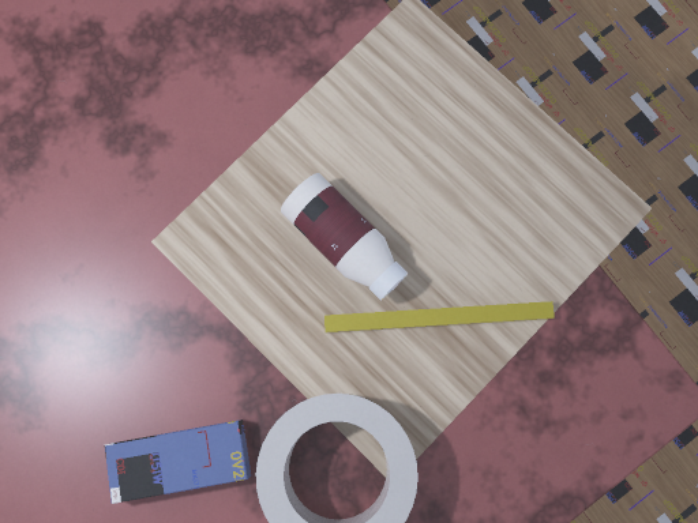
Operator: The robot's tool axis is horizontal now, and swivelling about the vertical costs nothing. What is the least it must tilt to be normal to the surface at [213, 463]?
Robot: Roughly 90°
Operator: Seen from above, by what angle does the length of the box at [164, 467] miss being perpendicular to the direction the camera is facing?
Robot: Roughly 10°
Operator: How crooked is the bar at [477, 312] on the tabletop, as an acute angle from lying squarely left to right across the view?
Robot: Roughly 4°
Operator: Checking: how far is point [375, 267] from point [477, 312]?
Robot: Roughly 9.2 cm
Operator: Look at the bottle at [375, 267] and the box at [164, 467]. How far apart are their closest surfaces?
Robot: Roughly 13.6 cm
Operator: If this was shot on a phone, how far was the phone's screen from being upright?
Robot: Roughly 80°
